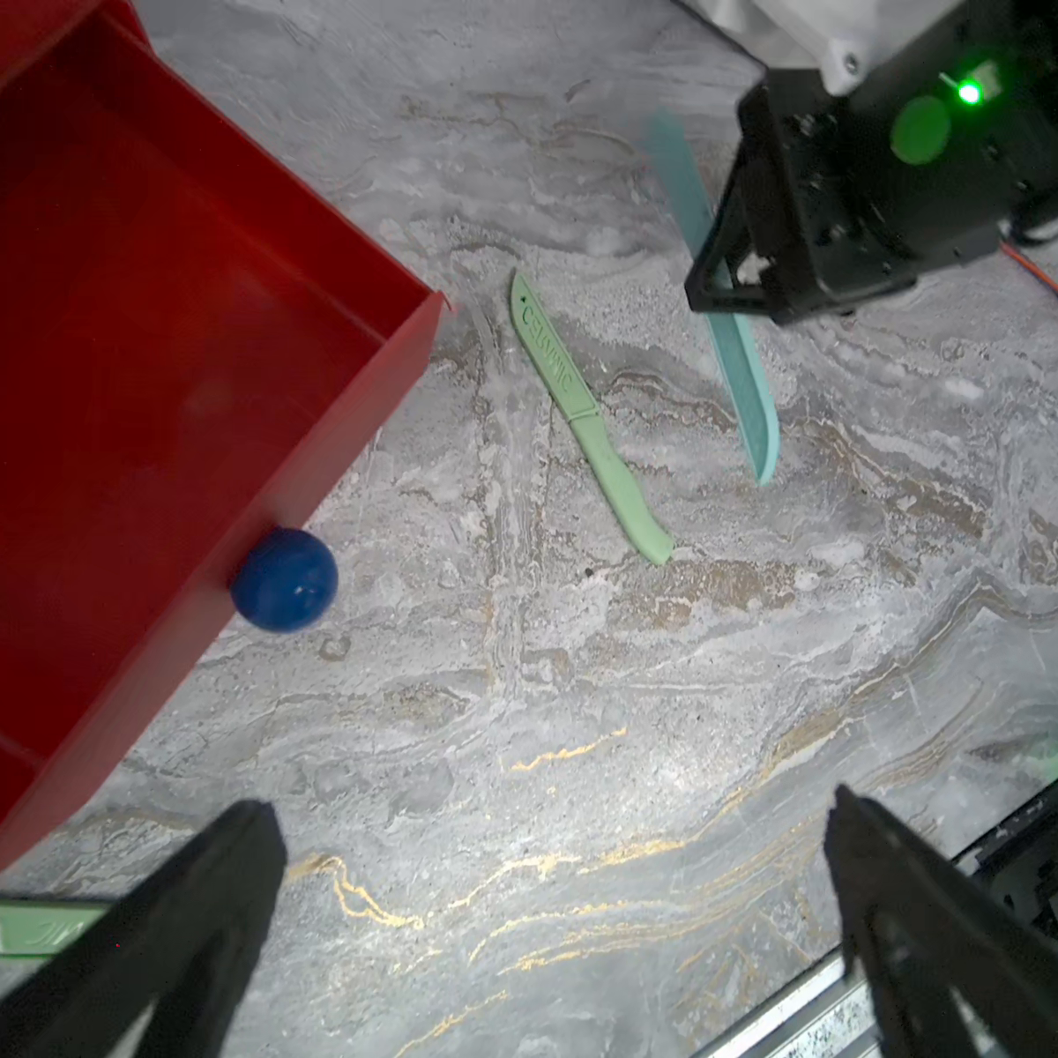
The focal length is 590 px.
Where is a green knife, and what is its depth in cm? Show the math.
Position in the image: (545, 346)
Edges: (511, 291), (663, 562)
Apparent size = sqrt((663 - 511)^2 + (562 - 291)^2) = 311 px
Actual size: about 16.4 cm
Depth = focal length * actual size / apparent size = 590 * 16.4 / 311 = 31.1 cm
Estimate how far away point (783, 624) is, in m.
0.347
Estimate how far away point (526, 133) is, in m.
0.348
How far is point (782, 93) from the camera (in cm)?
19.5
